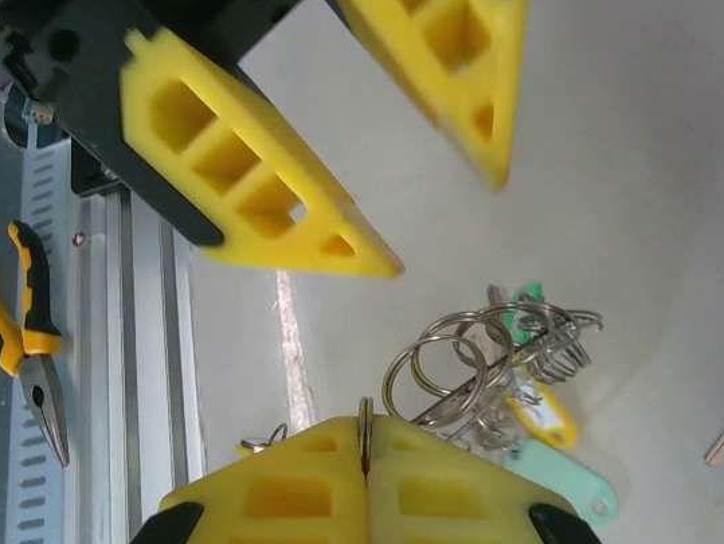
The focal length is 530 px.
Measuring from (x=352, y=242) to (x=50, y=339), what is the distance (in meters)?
0.28

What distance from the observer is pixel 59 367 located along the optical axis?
0.32 metres

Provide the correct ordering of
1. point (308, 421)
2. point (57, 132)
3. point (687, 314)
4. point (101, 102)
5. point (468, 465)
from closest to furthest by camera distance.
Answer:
point (468, 465) < point (101, 102) < point (687, 314) < point (308, 421) < point (57, 132)

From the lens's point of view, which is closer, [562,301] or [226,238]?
[226,238]

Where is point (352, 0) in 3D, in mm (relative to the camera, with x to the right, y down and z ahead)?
(-2, -49, 93)

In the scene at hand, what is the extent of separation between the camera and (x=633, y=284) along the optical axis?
246 mm

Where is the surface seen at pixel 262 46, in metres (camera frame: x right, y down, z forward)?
(-0.066, -0.150, 0.345)

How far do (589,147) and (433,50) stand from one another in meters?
0.20

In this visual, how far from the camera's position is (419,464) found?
0.07m

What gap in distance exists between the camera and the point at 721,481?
0.22 metres

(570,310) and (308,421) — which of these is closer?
(570,310)

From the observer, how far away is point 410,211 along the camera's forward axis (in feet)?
0.93

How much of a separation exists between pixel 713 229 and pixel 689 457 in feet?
0.34

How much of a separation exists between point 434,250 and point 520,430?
9.6 centimetres

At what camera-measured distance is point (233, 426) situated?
0.921ft

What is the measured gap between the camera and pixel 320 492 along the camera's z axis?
2.84 inches

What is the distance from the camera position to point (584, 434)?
235 millimetres

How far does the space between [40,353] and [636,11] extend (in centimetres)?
38.6

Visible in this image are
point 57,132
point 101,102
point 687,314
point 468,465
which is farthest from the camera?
point 57,132

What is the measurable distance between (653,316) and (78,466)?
12.28 inches

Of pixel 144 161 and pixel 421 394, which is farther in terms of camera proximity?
pixel 421 394

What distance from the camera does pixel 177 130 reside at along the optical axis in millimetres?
98

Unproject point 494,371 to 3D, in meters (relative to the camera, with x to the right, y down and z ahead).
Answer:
(0.060, 0.045, 0.241)
